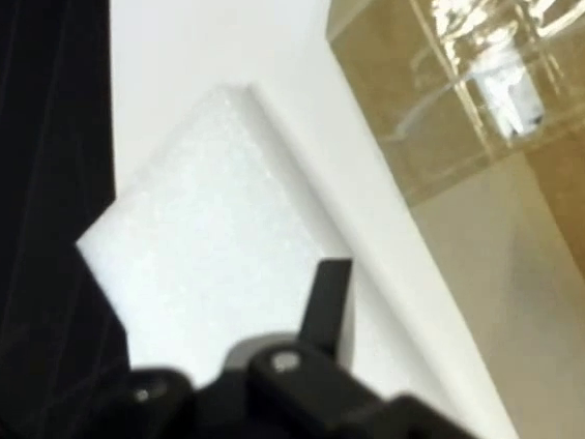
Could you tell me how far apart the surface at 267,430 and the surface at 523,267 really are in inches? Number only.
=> 4.0
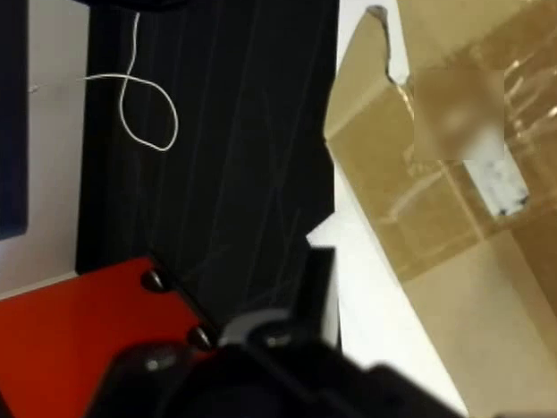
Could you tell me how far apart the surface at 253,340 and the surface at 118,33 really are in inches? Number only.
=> 85.4
